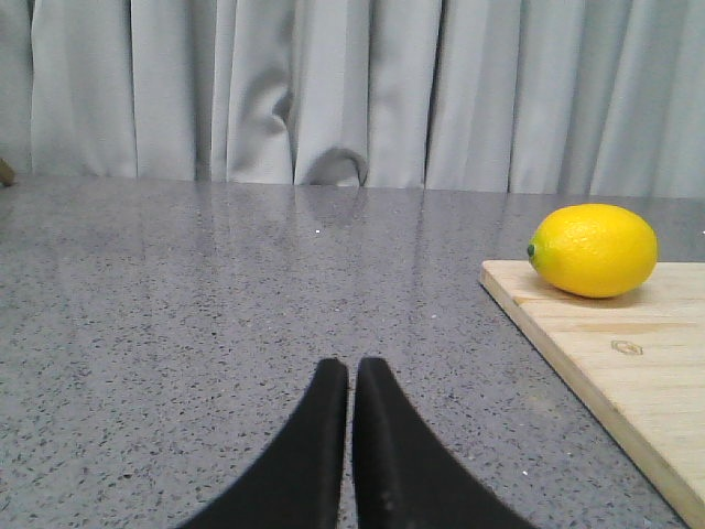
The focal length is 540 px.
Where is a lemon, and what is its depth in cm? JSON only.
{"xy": [595, 249], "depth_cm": 34.3}
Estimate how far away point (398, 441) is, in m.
0.082
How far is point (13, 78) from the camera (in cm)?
64.9
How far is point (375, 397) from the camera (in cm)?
9.5
